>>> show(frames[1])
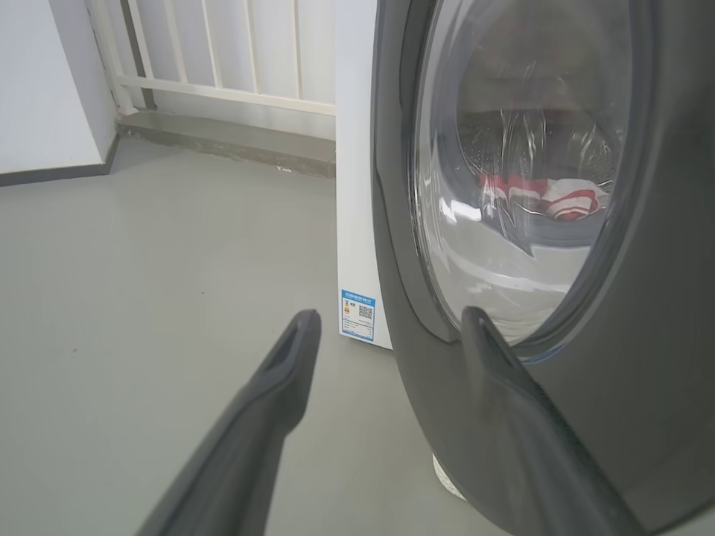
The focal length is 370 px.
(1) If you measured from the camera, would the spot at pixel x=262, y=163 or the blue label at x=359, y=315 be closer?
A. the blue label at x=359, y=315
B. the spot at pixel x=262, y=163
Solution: A
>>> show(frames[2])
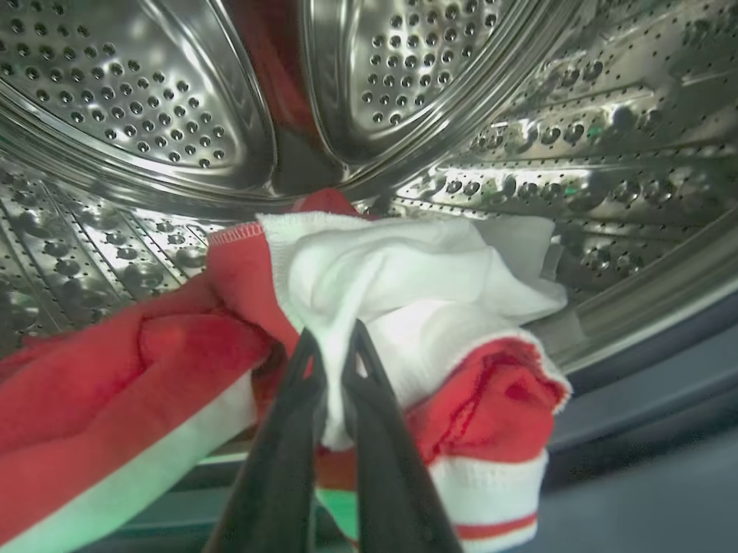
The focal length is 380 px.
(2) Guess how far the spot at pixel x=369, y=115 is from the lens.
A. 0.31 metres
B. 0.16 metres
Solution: A
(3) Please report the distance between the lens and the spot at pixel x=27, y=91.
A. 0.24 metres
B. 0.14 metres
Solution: A
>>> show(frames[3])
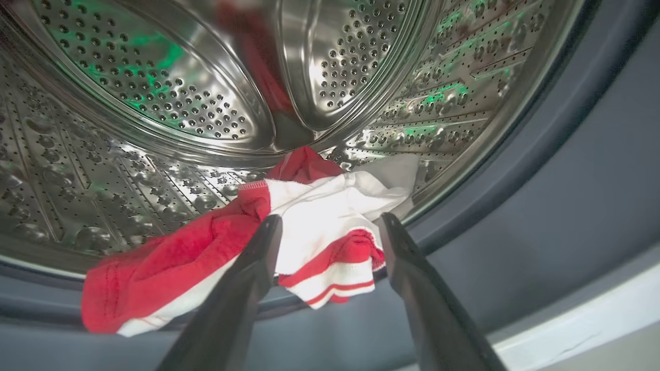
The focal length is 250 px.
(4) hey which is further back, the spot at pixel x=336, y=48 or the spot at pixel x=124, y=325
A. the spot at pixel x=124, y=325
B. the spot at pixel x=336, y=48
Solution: B
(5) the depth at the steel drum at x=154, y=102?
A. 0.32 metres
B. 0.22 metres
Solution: A
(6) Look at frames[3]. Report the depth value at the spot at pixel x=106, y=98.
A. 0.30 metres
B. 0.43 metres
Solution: A
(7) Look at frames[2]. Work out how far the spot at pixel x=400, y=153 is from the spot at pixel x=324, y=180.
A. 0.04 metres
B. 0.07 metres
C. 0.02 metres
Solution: B
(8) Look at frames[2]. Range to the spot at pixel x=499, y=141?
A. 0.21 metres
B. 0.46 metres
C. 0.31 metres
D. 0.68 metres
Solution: C
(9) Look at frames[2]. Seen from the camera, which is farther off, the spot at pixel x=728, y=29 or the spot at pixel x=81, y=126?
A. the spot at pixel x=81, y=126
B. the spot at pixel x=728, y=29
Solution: A
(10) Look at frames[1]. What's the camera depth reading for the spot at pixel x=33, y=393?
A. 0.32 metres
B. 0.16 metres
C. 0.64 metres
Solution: C
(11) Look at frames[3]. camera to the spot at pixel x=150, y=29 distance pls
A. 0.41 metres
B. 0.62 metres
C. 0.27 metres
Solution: C
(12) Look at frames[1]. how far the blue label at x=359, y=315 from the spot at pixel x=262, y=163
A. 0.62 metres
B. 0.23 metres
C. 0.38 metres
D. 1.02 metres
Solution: D
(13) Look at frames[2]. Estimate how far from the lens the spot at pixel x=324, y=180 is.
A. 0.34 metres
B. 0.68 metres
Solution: A
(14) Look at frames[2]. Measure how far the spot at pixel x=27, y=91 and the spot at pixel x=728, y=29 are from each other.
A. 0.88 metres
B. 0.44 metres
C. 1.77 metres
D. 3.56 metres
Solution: B
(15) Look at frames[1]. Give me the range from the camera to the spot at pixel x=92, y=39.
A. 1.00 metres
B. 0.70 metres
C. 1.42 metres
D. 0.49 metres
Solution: C
